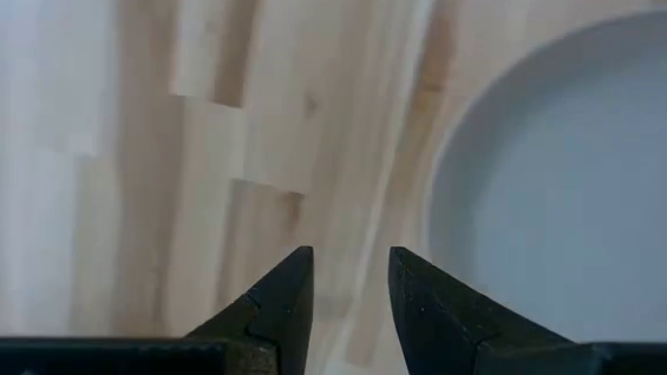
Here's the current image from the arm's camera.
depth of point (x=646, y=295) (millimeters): 205
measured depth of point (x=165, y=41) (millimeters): 214
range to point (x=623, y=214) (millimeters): 200
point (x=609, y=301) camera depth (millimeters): 208
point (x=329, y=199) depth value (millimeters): 218
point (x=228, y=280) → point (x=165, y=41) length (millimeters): 144
